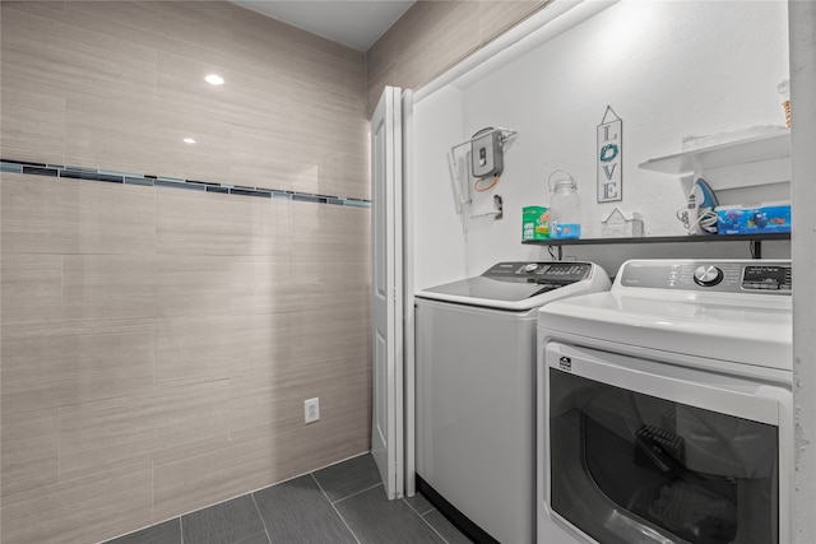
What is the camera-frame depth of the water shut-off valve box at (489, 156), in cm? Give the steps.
Edges: (486, 130), (486, 178)
True size across the view ≈ 26.5 cm
Size in pixels = 178 - 130 = 48 px
Focal length ≈ 390 px
Distance from the camera = focal length × true size / size in pixels = 390 × 26.5 / 48 = 215.3 cm
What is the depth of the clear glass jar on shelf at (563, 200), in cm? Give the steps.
Edges: (565, 171), (565, 239)
True size across the view ≈ 31.1 cm
Size in pixels = 239 - 171 = 68 px
Distance from the camera = focal length × true size / size in pixels = 390 × 31.1 / 68 = 178.4 cm
